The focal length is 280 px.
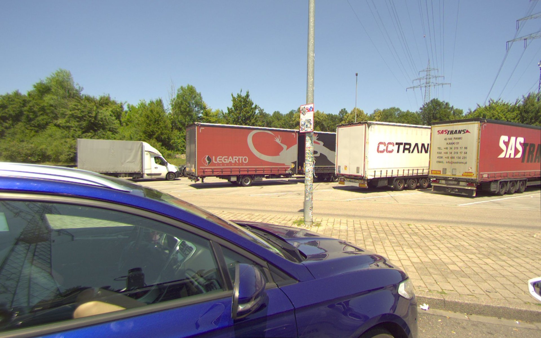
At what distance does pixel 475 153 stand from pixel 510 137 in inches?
159

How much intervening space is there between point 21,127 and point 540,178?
53.8 metres

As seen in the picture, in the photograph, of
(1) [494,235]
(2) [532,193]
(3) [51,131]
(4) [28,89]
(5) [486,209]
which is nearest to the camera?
(1) [494,235]

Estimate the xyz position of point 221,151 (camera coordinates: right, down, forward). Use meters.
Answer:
(-3.32, -1.25, 18.10)

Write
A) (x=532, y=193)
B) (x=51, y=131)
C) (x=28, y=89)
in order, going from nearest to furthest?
(x=532, y=193) < (x=51, y=131) < (x=28, y=89)

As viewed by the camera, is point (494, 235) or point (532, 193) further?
point (532, 193)

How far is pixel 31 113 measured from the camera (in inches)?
1529

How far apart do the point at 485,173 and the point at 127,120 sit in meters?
44.9

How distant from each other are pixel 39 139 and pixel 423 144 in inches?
1629

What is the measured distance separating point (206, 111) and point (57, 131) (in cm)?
1917

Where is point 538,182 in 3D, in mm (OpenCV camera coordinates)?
(19446, 840, 20246)

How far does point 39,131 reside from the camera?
38950mm

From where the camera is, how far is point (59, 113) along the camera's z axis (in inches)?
1660

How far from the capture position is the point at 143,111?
1454 inches

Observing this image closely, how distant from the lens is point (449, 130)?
15.4 meters

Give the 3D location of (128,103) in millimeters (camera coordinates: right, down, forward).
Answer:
(-23079, -10333, 44388)

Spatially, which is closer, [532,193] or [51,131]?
[532,193]

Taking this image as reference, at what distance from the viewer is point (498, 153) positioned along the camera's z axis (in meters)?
15.5

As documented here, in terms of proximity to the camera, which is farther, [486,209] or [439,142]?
[439,142]

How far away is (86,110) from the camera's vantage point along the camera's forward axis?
35820 mm

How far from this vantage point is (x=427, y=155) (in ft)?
53.1

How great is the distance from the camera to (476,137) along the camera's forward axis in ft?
46.3

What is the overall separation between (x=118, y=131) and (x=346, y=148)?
107ft
